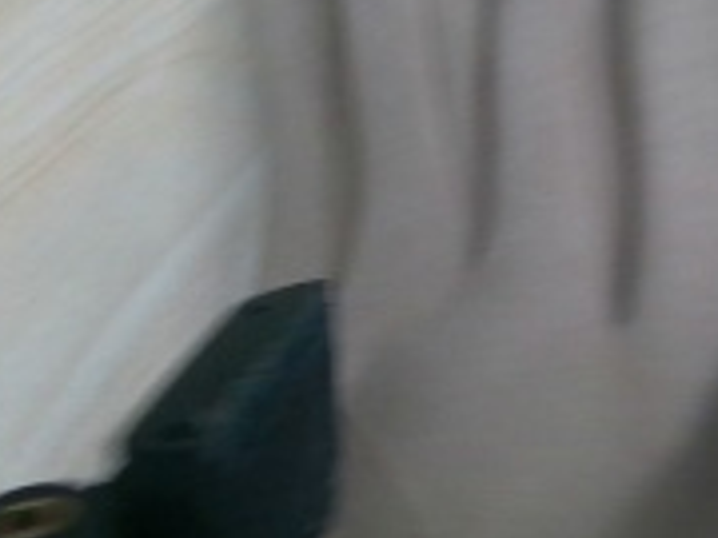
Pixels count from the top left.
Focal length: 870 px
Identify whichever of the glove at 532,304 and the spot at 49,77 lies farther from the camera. the spot at 49,77
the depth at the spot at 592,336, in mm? 142 mm
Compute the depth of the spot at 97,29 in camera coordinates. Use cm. 17.7 cm
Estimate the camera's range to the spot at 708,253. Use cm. 15.3 cm
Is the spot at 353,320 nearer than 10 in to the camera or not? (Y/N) Y
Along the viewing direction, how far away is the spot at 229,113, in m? 0.169 m
